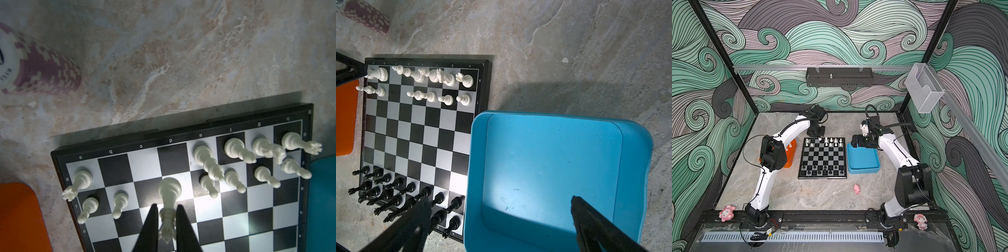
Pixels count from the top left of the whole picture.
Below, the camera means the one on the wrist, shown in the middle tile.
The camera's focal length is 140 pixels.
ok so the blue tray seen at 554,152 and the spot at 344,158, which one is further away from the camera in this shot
spot at 344,158

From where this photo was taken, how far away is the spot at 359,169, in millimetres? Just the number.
328

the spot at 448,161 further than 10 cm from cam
yes

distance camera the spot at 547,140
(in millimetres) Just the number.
206

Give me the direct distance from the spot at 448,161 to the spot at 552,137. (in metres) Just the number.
0.172

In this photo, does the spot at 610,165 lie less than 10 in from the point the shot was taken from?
yes

